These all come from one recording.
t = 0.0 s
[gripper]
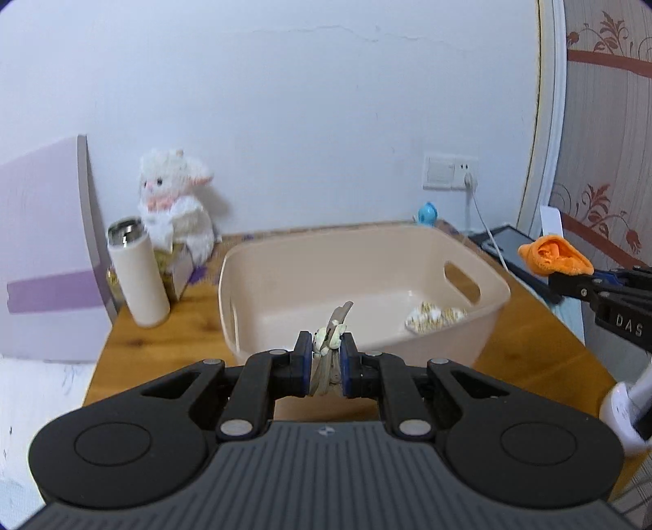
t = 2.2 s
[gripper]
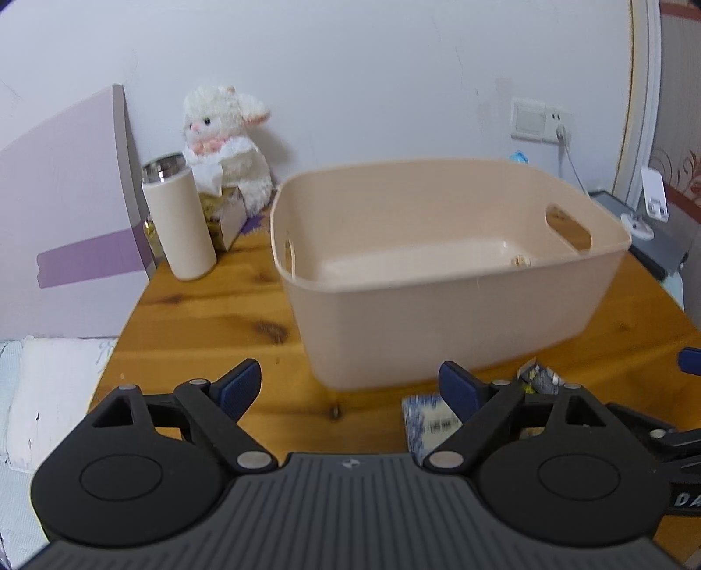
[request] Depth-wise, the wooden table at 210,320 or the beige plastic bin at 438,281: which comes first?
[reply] beige plastic bin
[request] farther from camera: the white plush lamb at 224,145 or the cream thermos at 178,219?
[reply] white plush lamb
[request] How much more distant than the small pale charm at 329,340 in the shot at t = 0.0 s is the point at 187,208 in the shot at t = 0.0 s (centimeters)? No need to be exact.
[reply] 36
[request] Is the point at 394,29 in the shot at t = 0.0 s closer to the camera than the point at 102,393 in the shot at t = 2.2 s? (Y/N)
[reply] N
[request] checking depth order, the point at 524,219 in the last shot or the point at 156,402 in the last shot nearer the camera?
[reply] point at 156,402 in the last shot
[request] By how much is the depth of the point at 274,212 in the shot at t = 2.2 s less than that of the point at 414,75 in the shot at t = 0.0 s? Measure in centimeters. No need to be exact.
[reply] 32
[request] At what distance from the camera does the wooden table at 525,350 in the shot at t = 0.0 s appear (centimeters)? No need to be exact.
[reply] 36
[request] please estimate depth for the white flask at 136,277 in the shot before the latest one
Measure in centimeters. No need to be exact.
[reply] 35
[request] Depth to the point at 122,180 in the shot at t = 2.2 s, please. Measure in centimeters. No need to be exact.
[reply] 48
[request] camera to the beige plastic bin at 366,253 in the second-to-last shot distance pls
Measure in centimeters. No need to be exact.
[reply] 43
